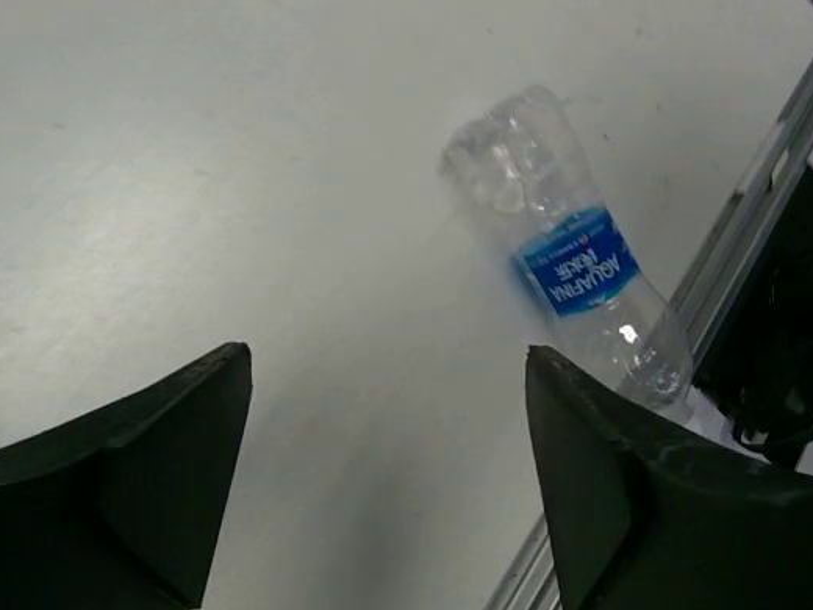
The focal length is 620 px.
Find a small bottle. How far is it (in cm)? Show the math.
Pixel: (515, 160)
Edges: (535, 294), (626, 245)
Span in the image = √((626 − 535)² + (294 − 245)²) = 103 px
Actual span ≈ 5.6 cm
Distance = focal length × actual span ÷ span in the image = 620 × 5.6 ÷ 103 = 33.7 cm
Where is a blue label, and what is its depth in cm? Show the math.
Pixel: (580, 265)
Edges: (541, 288), (621, 237)
Span in the image = √((621 − 541)² + (288 − 237)²) = 95 px
Actual span ≈ 5.1 cm
Distance = focal length × actual span ÷ span in the image = 620 × 5.1 ÷ 95 = 33.3 cm
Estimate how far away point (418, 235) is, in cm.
35.9
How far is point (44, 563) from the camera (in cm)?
6.9
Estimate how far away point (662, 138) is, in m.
0.424
